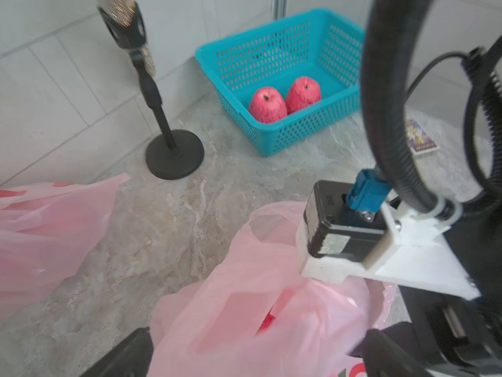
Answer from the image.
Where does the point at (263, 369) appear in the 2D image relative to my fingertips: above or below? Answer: Below.
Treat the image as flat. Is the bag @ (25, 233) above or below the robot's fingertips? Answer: Above.
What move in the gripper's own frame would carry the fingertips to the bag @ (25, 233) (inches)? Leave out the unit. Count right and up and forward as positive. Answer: (-10.0, -1.7, 5.6)
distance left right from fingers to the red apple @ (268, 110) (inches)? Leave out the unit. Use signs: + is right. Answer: 0.7
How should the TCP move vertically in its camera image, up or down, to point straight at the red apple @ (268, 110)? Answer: up
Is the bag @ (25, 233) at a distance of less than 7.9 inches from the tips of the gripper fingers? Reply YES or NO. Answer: NO.
